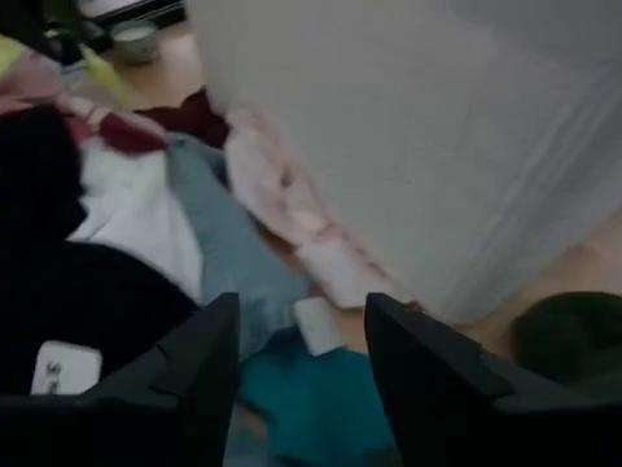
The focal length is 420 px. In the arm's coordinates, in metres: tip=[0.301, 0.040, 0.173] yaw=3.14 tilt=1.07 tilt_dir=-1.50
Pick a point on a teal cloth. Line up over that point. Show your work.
Teal cloth: at (318, 402)
Where the gripper would land: (317, 455)
Error right in the picture ≈ 0.002 m
Error up in the picture ≈ 0.029 m
Picture right, in the arm's axes = (cos(yaw), sin(yaw)) = (cos(3.14), sin(3.14)) = (-1.000, 0.002)
Picture up, in the arm's axes = (-sin(yaw), cos(yaw)) = (-0.002, -1.000)
Move = error right × picture right + error up × picture up = 0.002 × (-1.000, 0.002) + 0.029 × (-0.002, -1.000) = (-0.002, -0.029) m
New position = tip + move = (0.301, 0.040) + (-0.002, -0.029) = (0.299, 0.011) m
Distance to move = √((-0.002)² + (-0.029)²) = 0.029 m
Lined up to begin with (within 0.02 m)? 0.029 ≥ 0.02, so no
